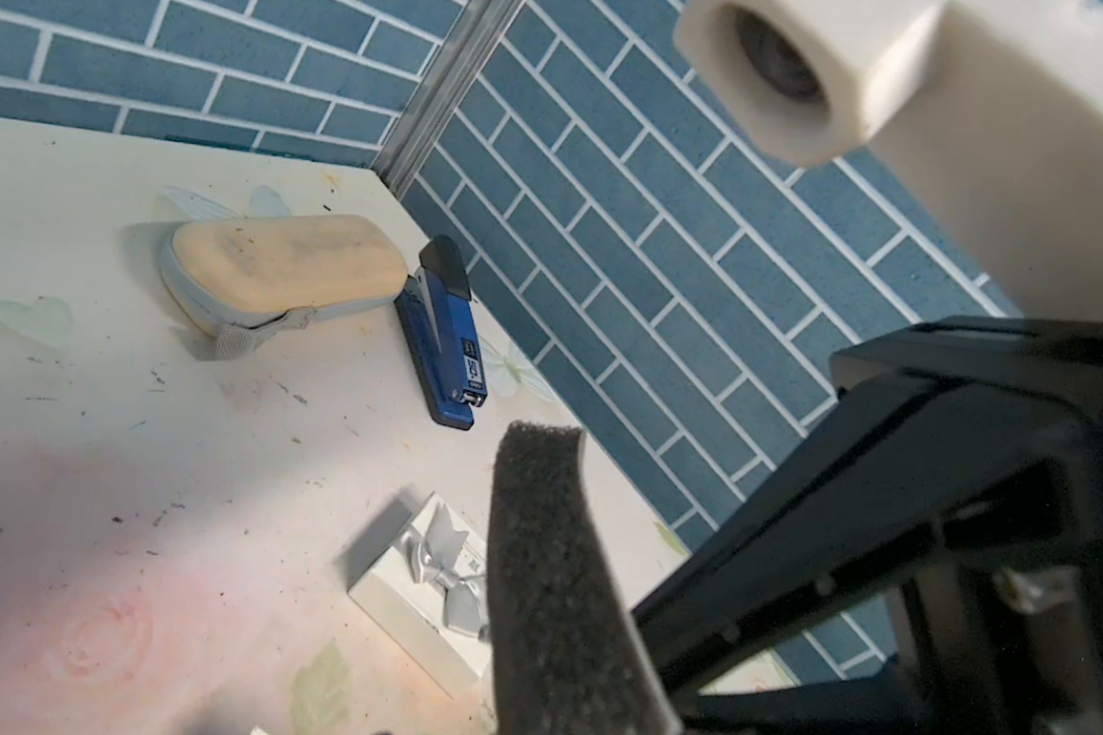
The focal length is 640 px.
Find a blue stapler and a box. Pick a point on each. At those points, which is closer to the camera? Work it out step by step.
Blue stapler: at (434, 299), depth: about 49.5 cm
Box: at (402, 602), depth: about 31.3 cm
Depths: 31.3 < 49.5
Closer: box
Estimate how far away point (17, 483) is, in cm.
25.8
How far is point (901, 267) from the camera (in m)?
0.523
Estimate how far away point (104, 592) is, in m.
0.253
